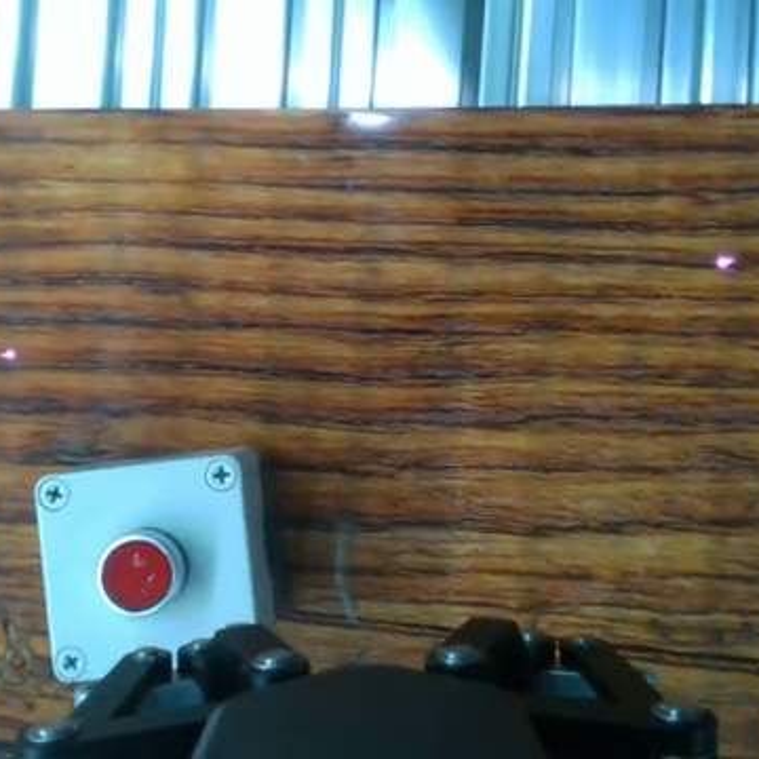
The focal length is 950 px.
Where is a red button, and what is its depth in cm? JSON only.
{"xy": [135, 570], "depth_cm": 31.5}
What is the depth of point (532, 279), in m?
0.404
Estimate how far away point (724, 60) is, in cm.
40.5
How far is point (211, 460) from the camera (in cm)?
32.9
